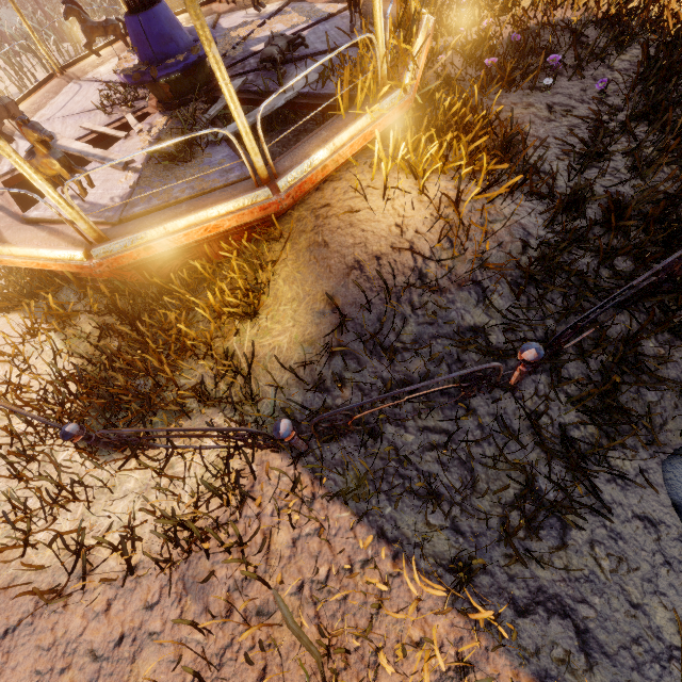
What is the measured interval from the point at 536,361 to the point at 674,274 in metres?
2.01

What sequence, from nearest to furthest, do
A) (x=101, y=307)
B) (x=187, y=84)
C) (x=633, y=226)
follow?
1. (x=633, y=226)
2. (x=101, y=307)
3. (x=187, y=84)

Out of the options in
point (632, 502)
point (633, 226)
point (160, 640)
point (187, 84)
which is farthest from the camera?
point (187, 84)

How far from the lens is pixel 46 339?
4457 millimetres

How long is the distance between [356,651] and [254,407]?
7.06 feet

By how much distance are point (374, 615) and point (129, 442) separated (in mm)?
2569

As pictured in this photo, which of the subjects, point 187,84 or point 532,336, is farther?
point 187,84

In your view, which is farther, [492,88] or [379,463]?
[492,88]

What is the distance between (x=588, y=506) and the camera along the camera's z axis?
262cm

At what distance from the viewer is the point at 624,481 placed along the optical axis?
3080 mm

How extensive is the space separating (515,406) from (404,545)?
154 centimetres

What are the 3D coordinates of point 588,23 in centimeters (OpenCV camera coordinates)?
(383, -490, 527)

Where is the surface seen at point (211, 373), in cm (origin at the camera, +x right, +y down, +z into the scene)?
(-149, 37, 393)

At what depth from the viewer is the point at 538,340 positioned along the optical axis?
299 cm

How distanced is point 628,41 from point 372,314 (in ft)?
19.1

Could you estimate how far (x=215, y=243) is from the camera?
4230 mm

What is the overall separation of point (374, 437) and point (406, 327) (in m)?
1.08

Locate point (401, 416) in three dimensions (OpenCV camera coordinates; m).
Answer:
(0.55, 0.69, 3.12)

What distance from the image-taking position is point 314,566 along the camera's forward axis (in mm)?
2525

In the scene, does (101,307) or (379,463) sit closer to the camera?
(379,463)

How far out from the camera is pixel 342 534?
2.79 m

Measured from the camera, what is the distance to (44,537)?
301 centimetres

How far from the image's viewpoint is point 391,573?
103 inches
